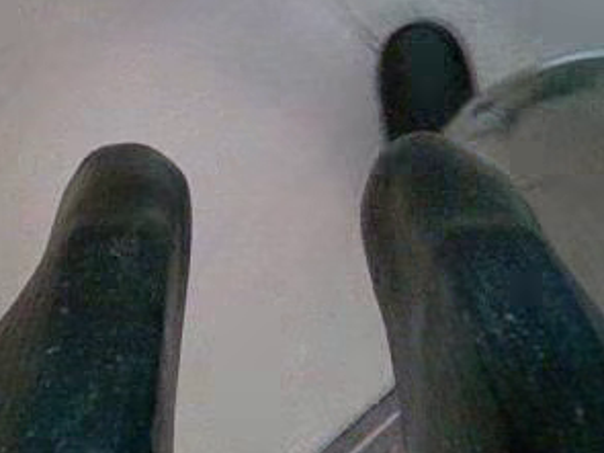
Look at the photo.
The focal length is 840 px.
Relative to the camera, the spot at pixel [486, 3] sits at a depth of 61 centimetres.
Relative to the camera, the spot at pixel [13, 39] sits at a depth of 60 centimetres.
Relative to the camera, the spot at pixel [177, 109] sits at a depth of 61 centimetres.
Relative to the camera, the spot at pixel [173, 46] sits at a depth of 60 centimetres.
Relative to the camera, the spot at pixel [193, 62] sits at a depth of 61 centimetres.
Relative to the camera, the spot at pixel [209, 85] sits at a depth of 61 centimetres.
